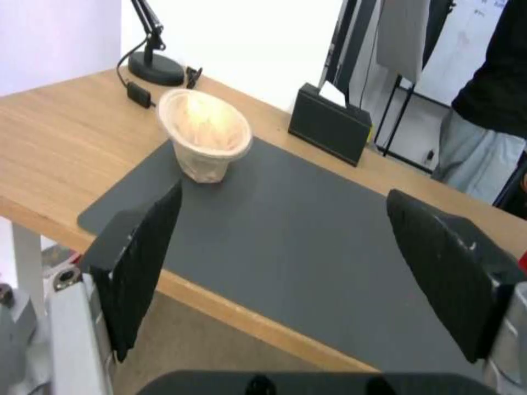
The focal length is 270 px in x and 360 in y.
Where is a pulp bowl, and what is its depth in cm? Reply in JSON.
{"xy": [205, 133], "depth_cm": 48.6}
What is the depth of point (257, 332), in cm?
30.2
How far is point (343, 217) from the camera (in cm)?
48.7
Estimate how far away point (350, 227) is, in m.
0.471
